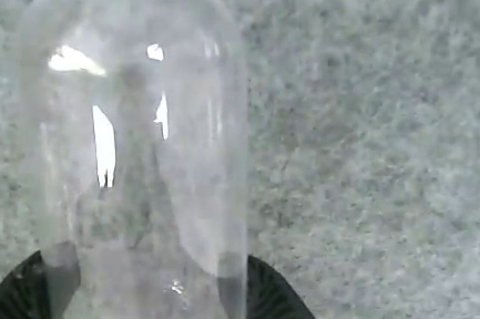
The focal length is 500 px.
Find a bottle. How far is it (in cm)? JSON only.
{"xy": [133, 70], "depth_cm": 10.1}
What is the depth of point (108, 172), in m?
0.108
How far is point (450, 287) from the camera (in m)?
0.137
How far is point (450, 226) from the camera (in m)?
0.131
